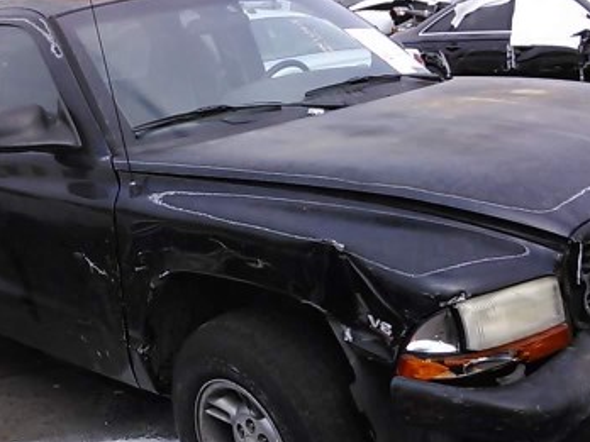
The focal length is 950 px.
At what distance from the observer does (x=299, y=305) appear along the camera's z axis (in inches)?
111

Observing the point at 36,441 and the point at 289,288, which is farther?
the point at 36,441

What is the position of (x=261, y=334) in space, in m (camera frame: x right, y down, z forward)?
(-0.10, 0.33, 2.78)

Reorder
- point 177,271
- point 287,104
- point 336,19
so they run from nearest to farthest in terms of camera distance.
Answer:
point 177,271
point 287,104
point 336,19

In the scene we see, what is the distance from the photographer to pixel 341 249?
8.24ft

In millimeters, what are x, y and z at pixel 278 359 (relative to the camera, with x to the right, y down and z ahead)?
(-46, 397, 2702)

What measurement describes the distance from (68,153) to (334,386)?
1368 millimetres

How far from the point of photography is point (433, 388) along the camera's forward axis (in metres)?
2.34

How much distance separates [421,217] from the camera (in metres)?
2.51

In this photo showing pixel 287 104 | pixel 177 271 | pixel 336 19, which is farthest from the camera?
pixel 336 19

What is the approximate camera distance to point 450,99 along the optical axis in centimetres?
352

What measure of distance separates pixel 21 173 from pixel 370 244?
172 cm

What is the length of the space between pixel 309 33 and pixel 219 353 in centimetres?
169

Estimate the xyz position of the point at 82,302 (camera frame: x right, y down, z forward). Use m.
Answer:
(-0.78, 0.30, 3.47)

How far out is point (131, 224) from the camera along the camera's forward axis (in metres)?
3.14

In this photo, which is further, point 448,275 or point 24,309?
point 24,309

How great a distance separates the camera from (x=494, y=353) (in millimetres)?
2361

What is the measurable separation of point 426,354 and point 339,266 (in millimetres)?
332

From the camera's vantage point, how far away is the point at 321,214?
264cm

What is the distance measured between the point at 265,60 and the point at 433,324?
5.73 ft

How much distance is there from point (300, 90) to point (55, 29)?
948 mm

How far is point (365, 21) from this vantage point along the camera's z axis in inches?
173
